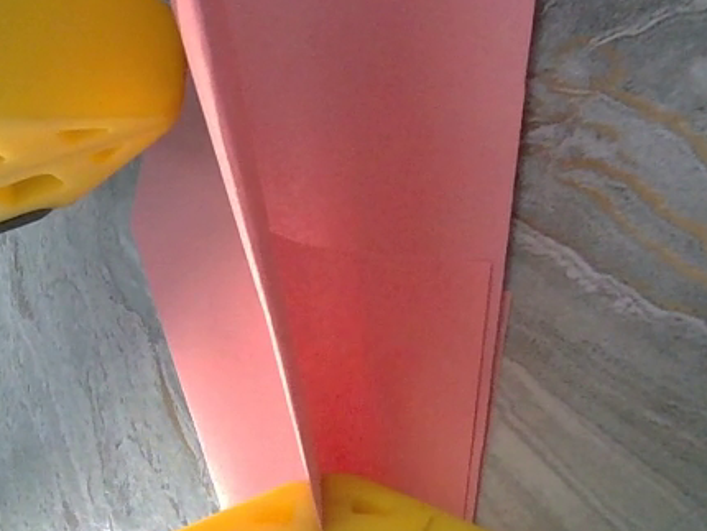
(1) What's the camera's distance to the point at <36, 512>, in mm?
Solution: The point at <36, 512> sits about 178 millimeters away.
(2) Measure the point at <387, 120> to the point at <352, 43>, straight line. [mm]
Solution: It comes to 16 millimeters.
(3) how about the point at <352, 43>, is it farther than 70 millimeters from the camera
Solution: Yep.
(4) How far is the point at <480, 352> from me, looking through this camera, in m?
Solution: Looks like 0.087 meters.
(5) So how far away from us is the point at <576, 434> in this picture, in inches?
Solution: About 3.1 inches from the camera.
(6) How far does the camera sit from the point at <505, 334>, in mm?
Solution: Close to 86 millimeters.
